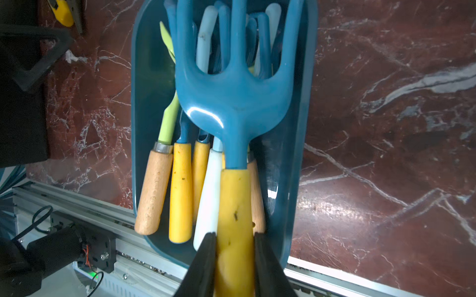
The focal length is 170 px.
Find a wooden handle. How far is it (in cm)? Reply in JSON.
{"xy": [159, 163], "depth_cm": 16.6}
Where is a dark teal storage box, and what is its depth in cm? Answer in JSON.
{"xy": [276, 147], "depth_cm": 18.3}
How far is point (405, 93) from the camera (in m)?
0.14
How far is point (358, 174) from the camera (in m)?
0.16
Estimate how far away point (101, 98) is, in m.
0.29
